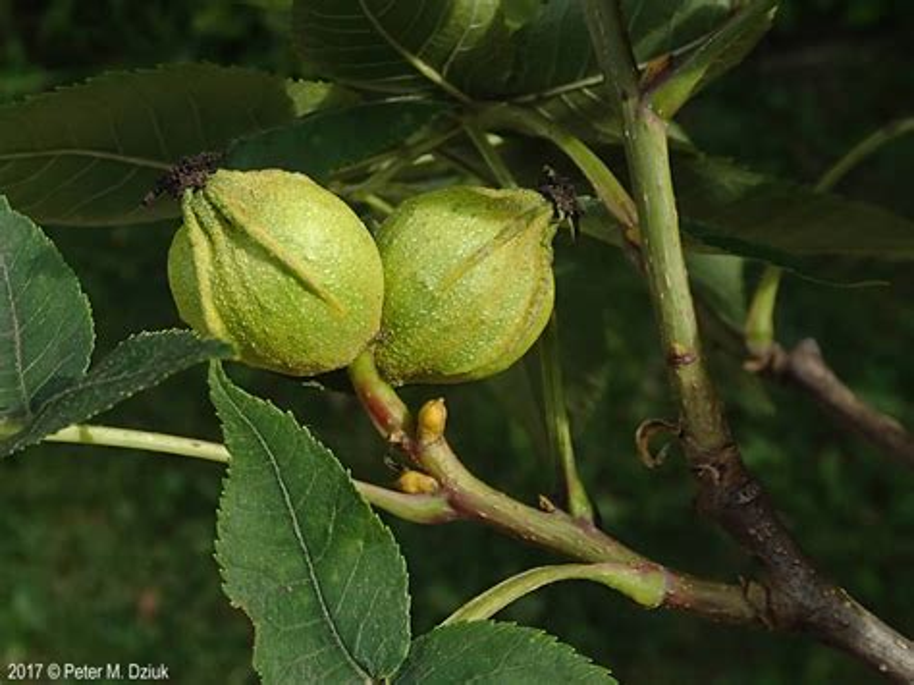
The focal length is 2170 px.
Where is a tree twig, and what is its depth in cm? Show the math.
Position in the image: (527, 518)
Edge pixels: (349, 375), (762, 622)
Size in the image = √((762 - 349)² + (622 - 375)²) = 481 px
Real size ≈ 6.9 cm
Depth = focal length × real size / size in the image = 2170 × 6.9 / 481 = 31.1 cm
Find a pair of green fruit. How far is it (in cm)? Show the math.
Position in the image: (365, 282)
Edge pixels: (168, 263), (550, 290)
Size in the image = √((550 - 168)² + (290 - 263)²) = 383 px
Real size ≈ 5.3 cm
Depth = focal length × real size / size in the image = 2170 × 5.3 / 383 = 30.0 cm
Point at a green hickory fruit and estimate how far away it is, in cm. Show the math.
Position in the image: (276, 271)
Edge pixels: (184, 201), (369, 340)
Size in the image = √((369 - 184)² + (340 - 201)²) = 231 px
Real size ≈ 3.1 cm
Depth = focal length × real size / size in the image = 2170 × 3.1 / 231 = 29.1 cm
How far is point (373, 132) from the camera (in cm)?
33.5
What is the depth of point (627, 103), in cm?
31.4
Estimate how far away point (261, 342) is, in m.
0.30
